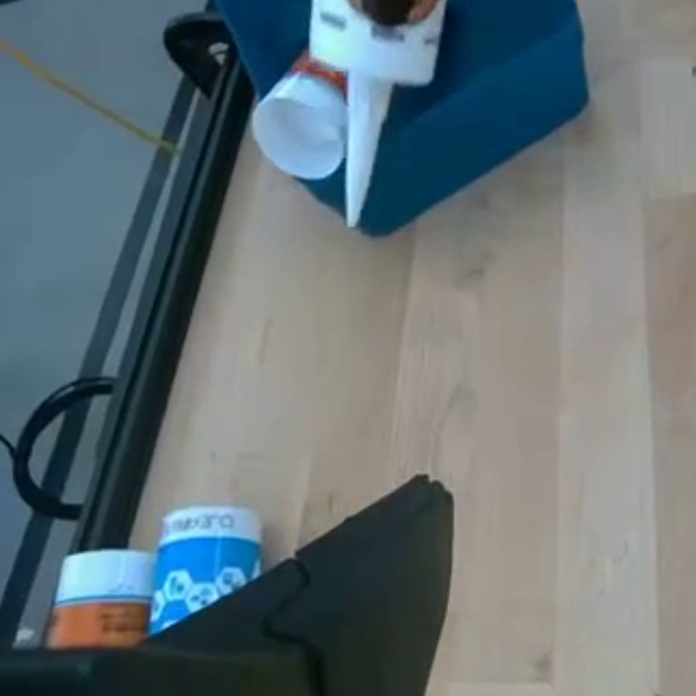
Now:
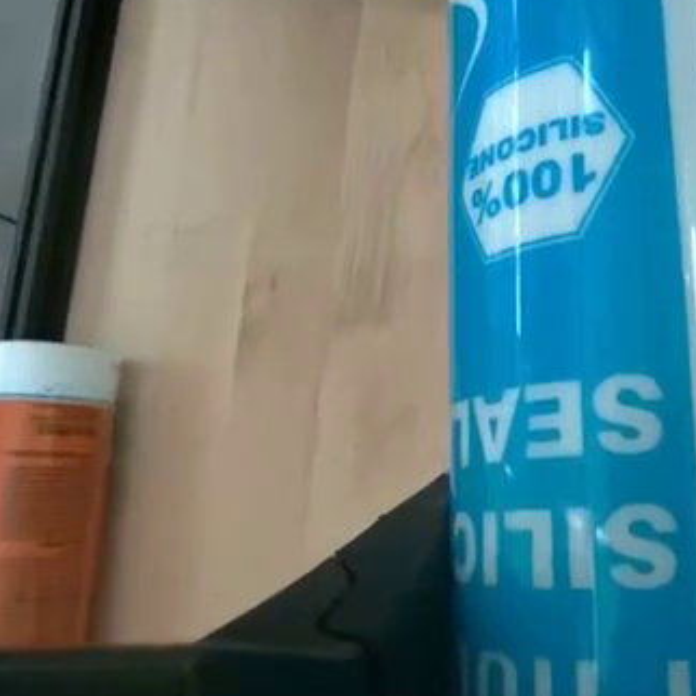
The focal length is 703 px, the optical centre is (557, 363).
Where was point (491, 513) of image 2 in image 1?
moved
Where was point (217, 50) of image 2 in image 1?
[285, 312]
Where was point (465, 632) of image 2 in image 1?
on the gripper
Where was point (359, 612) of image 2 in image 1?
on the gripper
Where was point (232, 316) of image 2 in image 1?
[288, 532]
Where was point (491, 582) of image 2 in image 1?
moved
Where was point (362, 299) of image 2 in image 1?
hidden
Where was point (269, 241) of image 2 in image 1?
[325, 468]
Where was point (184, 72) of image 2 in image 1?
[255, 327]
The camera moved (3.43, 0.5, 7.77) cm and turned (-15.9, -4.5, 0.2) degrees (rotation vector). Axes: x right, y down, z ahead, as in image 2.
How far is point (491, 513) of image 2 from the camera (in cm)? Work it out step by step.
In image 1: it moved, so can't triangulate
Estimated depth ≈ 7.6 cm
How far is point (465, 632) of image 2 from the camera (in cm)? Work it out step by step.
In image 1: it moves with the camera, so can't triangulate
Estimated depth ≈ 7.7 cm
